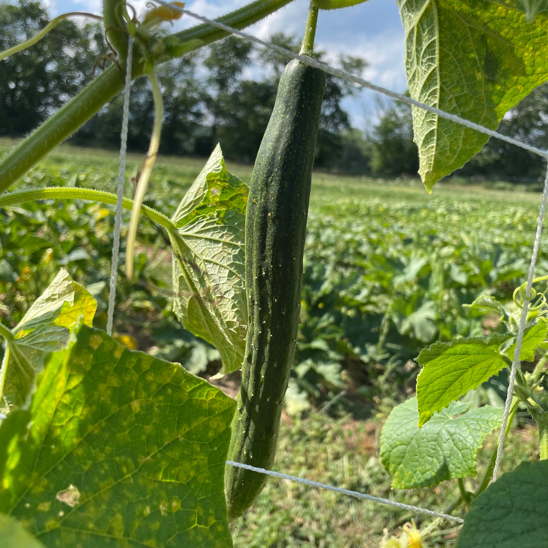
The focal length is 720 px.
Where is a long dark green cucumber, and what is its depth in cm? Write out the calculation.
Pixel: (274, 277)
Edges: (241, 514), (300, 63)
Size in pixels = √((300 − 241)² + (514 − 63)²) = 455 px
True size ≈ 23.7 cm
Depth = focal length × true size / size in pixels = 720 × 23.7 / 455 = 37.5 cm
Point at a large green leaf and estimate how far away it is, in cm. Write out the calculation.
Pixel: (213, 261)
Edges: (216, 146), (221, 373)
Size in pixels = √((221 − 216)² + (373 − 146)²) = 227 px
True size ≈ 13.3 cm
Depth = focal length × true size / size in pixels = 720 × 13.3 / 227 = 42.2 cm
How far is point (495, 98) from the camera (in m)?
0.40
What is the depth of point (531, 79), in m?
0.39
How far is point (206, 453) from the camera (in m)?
0.30
